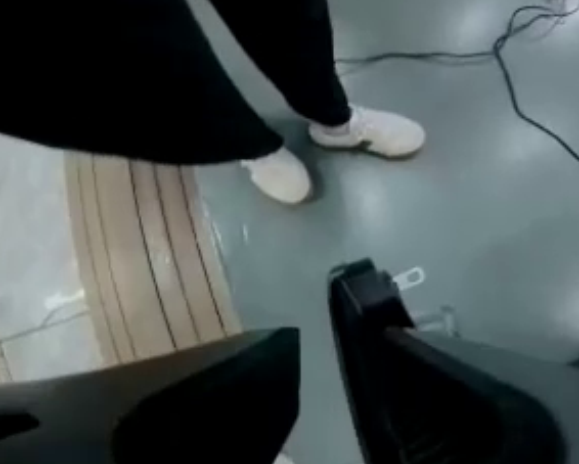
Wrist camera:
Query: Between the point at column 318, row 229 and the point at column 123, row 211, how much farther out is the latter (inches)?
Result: about 9.7 inches
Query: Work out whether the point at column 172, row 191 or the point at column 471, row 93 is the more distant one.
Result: the point at column 172, row 191
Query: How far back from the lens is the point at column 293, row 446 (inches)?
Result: about 29.9 inches
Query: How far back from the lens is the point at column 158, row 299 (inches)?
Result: about 37.7 inches
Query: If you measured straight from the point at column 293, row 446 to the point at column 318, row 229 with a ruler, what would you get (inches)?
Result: about 22.7 inches
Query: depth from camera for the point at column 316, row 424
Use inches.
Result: about 29.4 inches
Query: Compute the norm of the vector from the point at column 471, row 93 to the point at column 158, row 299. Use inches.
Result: about 42.7 inches
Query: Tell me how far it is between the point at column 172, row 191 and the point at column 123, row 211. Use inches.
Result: about 8.2 inches
